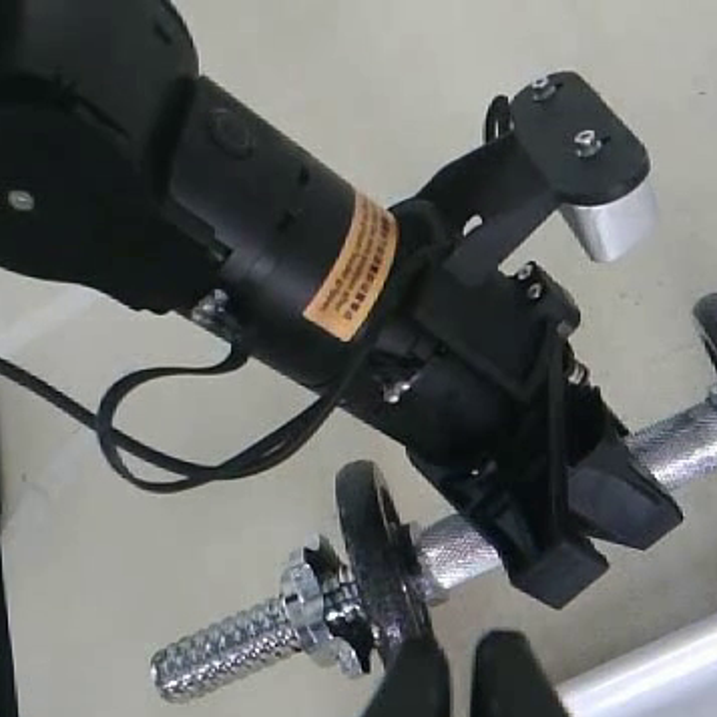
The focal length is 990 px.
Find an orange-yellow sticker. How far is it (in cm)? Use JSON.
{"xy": [342, 302], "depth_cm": 26.6}
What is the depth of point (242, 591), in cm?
45.6
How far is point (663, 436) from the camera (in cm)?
30.9
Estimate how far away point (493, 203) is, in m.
0.274
